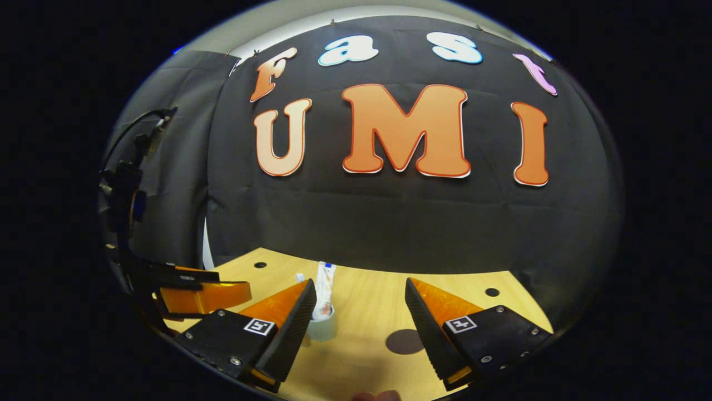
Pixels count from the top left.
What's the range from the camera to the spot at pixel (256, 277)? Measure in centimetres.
approx. 44.1cm
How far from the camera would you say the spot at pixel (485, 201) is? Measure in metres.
approx. 0.421m
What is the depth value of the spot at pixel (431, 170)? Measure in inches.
approx. 17.7in
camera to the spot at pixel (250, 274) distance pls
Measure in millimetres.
approx. 450mm
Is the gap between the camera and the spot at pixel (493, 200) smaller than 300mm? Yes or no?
no
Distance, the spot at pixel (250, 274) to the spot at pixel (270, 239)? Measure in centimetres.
approx. 24.8cm
